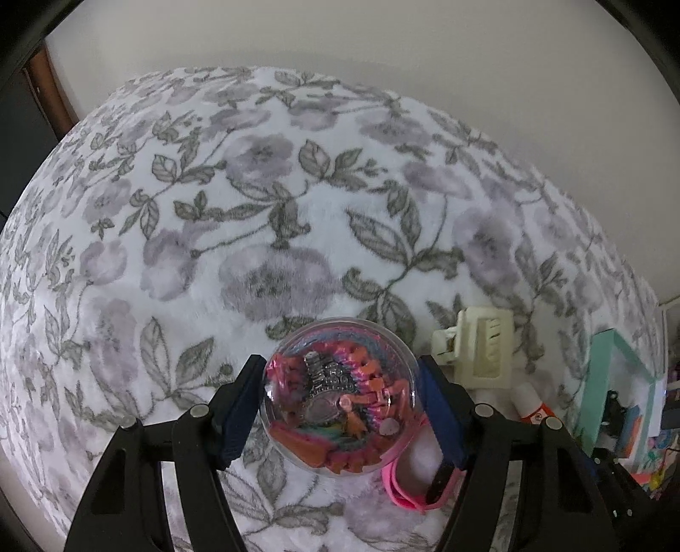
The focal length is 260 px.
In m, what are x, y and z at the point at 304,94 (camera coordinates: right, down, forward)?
(-0.041, -0.231, 0.239)

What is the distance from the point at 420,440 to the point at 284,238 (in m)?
0.160

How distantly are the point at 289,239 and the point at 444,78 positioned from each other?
0.935ft

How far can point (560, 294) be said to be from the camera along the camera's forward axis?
7.25 inches

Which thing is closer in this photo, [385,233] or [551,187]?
[385,233]

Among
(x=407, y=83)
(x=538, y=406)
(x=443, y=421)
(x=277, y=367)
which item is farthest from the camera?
(x=407, y=83)

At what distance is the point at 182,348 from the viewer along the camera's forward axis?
0.462 ft

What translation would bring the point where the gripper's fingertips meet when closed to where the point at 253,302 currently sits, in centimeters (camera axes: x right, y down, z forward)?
(-5.3, -2.8, 2.6)

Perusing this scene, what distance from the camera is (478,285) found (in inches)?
6.97

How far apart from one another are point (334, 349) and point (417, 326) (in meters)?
0.078

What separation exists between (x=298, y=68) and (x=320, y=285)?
332 mm

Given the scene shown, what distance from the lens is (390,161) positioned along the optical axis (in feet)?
0.685

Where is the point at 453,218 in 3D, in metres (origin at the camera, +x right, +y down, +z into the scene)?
(0.092, -0.059, 0.189)

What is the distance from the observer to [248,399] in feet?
0.283

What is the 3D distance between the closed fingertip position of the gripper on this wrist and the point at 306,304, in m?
0.045

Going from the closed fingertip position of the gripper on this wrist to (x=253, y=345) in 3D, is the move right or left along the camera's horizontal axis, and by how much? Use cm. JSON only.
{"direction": "left", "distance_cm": 5.1}

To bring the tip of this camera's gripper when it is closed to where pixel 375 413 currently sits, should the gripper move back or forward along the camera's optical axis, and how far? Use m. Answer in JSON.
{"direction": "back", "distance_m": 0.033}

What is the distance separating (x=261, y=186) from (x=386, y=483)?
222mm

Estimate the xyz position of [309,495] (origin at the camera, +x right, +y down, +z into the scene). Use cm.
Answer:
(-1.8, 12.2, 12.1)

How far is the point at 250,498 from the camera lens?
11.6 centimetres

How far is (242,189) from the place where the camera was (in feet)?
0.606

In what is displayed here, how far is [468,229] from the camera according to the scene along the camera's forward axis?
0.628 feet

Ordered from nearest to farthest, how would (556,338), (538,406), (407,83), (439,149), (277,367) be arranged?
(277,367), (538,406), (556,338), (439,149), (407,83)

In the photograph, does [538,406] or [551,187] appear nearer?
[538,406]

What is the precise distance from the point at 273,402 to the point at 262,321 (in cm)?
6.7

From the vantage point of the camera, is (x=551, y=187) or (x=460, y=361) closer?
(x=460, y=361)

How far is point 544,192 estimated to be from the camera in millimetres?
230
